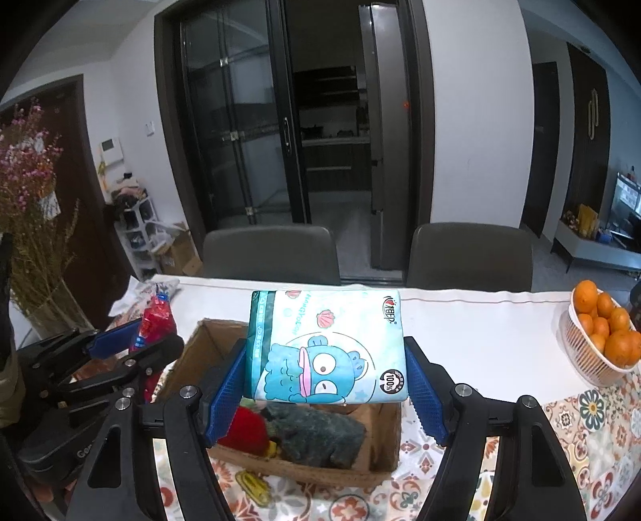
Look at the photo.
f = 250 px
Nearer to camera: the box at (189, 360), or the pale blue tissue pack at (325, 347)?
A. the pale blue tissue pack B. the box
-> A.
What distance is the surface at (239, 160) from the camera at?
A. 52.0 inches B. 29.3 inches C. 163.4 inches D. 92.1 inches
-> A.
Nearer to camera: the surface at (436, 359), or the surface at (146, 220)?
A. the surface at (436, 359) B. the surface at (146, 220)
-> A.
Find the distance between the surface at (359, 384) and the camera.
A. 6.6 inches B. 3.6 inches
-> B.
